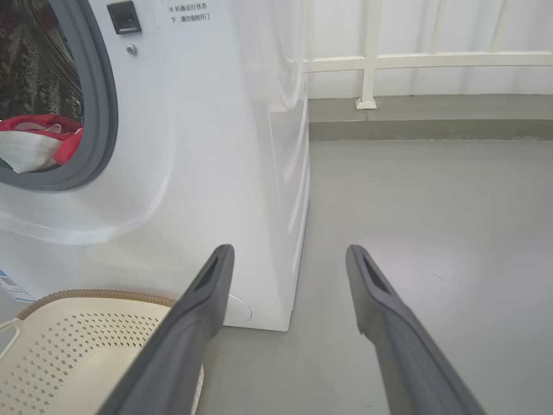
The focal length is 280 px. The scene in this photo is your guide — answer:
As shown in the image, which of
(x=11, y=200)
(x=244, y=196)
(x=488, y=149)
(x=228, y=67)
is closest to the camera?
(x=228, y=67)

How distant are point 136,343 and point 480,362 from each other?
20.65 inches

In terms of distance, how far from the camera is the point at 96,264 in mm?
395

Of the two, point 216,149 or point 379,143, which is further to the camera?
point 379,143

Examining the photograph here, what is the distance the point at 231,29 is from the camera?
0.183 meters

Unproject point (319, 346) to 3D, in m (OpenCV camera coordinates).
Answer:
(0.067, 0.218, 0.441)

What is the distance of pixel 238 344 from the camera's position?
1.493 feet

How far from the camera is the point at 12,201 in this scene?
36.5cm

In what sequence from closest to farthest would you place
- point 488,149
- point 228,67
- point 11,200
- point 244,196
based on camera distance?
point 228,67 → point 244,196 → point 11,200 → point 488,149

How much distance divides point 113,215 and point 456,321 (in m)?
0.529

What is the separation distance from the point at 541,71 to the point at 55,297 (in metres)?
1.300

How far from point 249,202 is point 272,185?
0.029 meters

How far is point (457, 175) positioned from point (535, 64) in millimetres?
398

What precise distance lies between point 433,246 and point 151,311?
52.6cm

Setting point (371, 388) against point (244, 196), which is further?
point (371, 388)

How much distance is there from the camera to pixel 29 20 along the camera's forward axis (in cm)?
48.8

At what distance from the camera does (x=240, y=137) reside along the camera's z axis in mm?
232

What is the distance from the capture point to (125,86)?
0.779 ft

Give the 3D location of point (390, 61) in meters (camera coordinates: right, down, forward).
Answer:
(0.332, -0.428, 0.811)

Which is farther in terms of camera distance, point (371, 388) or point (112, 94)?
point (371, 388)

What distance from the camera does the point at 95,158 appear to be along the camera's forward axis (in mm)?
293

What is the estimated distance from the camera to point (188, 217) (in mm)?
302

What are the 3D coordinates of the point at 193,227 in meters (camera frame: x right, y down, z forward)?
(-0.091, 0.022, 0.311)
